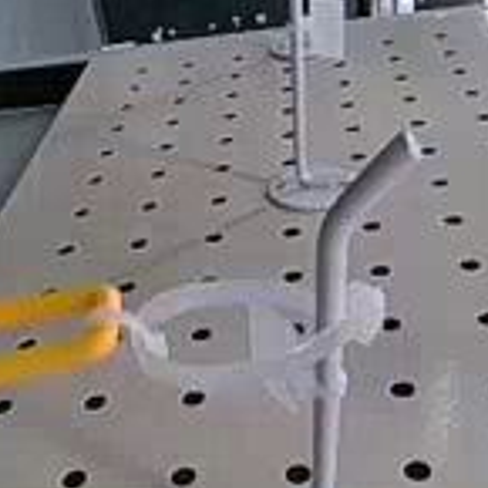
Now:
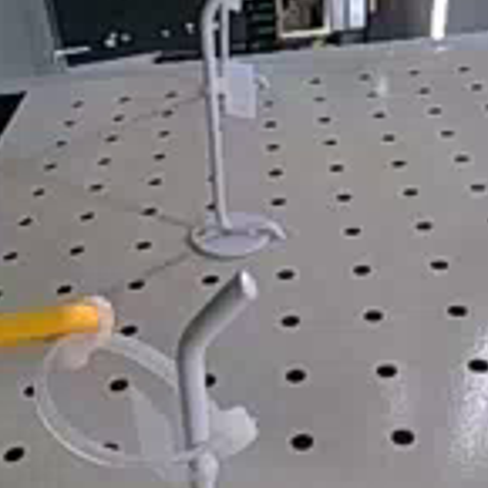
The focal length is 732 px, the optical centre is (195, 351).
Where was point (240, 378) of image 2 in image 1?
hidden
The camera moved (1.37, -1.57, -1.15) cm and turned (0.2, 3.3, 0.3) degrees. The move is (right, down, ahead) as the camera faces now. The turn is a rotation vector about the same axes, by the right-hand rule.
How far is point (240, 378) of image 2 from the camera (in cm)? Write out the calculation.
Match in image 1: hidden, so can't triangulate
Estimated depth ≈ 23.8 cm
